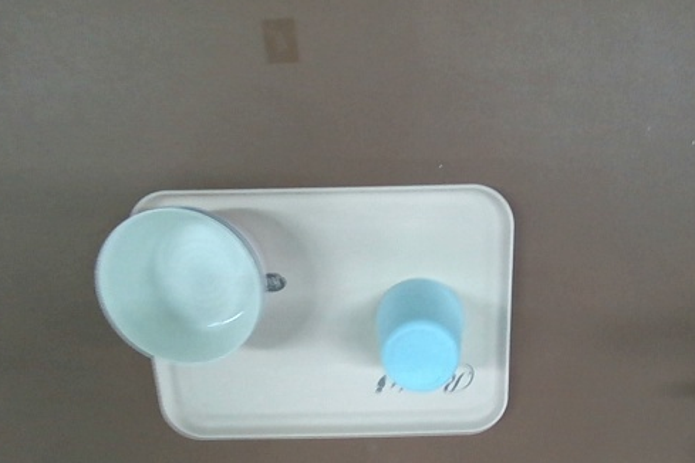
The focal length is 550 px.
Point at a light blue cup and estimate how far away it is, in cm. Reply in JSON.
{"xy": [419, 313], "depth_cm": 40.2}
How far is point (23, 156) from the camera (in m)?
0.42
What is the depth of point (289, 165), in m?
0.43
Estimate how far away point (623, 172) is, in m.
0.44
